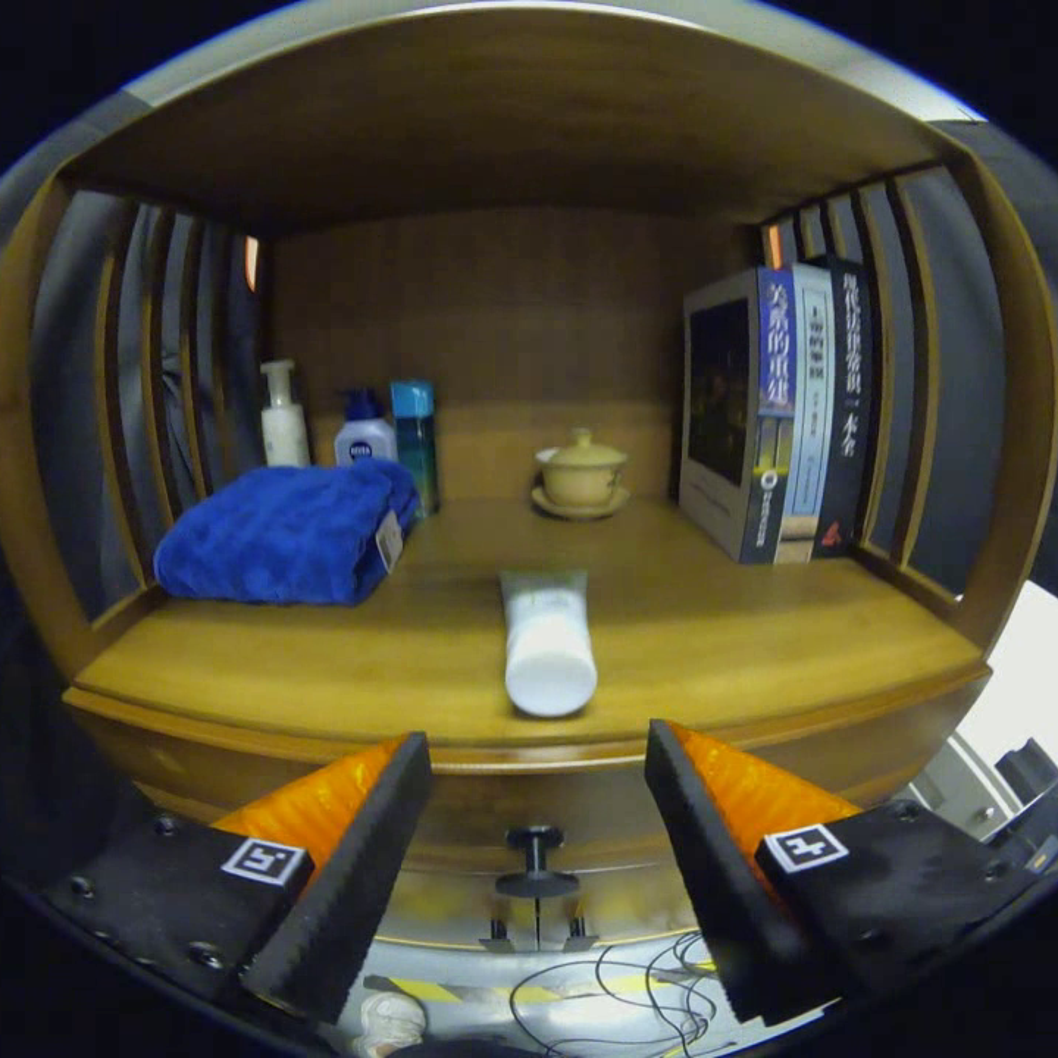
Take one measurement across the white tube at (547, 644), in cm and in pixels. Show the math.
Real size ≈ 3.7 cm
Edge pixels: (506, 646), (591, 642)
Size in pixels = sqrt((591 - 506)^2 + (646 - 642)^2) = 85 px
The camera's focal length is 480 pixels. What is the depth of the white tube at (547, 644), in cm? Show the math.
Depth = focal length * real size / size in pixels = 480 * 3.7 / 85 = 20.9 cm
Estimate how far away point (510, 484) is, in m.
0.549
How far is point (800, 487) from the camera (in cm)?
33.2
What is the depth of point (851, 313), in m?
0.267
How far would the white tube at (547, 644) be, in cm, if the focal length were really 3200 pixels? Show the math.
Depth = focal length * real size / size in pixels = 3200 * 3.7 / 85 = 139.3 cm
